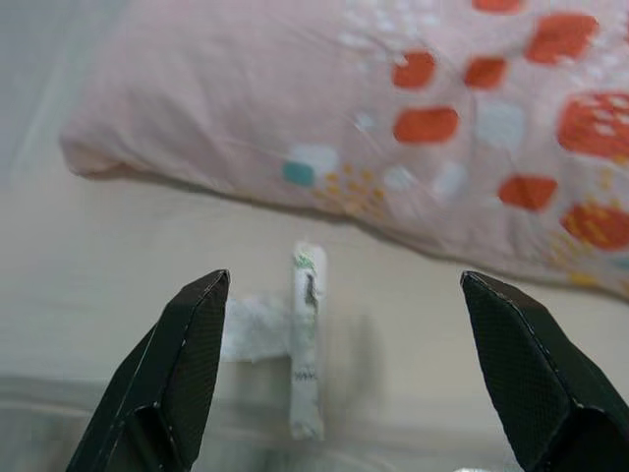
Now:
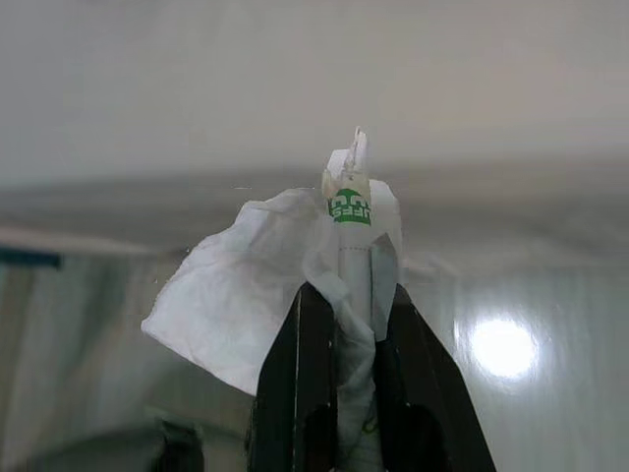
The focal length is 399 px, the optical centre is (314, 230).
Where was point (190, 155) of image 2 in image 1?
hidden
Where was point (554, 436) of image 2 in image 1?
out of view
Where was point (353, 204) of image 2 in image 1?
moved
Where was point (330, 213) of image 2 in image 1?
moved
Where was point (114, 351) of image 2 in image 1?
out of view
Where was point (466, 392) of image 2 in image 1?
on the gripper
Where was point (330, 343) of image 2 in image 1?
on the gripper
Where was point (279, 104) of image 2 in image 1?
[230, 346]
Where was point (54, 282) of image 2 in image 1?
out of view
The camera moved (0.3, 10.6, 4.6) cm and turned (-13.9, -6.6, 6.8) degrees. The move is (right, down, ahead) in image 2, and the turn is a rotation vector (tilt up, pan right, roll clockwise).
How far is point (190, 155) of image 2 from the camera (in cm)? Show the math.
Same point in image 1: hidden, so can't triangulate
Depth ≈ 29.8 cm
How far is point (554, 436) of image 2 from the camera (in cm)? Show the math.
Same point in image 1: out of view, so can't triangulate
Depth ≈ 53.0 cm
